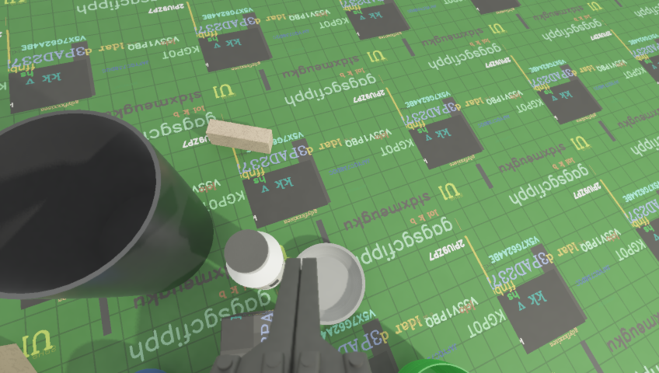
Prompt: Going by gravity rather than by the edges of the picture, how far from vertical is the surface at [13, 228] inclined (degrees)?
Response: 1 deg

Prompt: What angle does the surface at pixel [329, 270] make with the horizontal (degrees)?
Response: 0 deg

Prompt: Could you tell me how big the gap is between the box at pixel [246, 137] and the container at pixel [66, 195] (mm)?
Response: 69 millimetres

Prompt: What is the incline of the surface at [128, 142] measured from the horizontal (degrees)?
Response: 90 deg

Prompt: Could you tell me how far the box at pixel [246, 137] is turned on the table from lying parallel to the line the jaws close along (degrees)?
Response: 9 deg

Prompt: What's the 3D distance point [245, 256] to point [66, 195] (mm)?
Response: 200 millimetres

